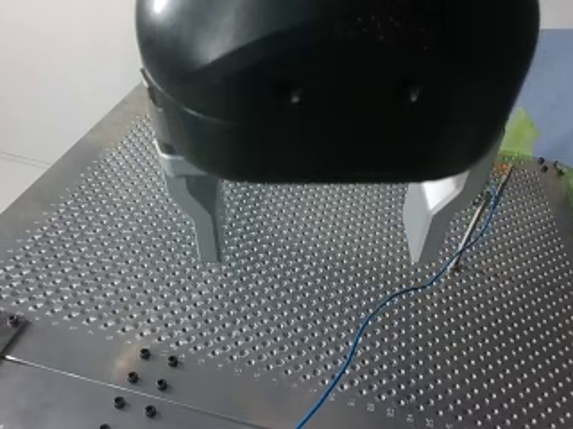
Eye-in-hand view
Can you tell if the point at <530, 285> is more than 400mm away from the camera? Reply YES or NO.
YES
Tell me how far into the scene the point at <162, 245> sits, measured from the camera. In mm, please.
692
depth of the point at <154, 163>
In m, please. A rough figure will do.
0.84
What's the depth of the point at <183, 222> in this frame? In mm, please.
737
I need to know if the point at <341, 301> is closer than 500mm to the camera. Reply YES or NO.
NO
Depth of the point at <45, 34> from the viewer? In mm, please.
1626
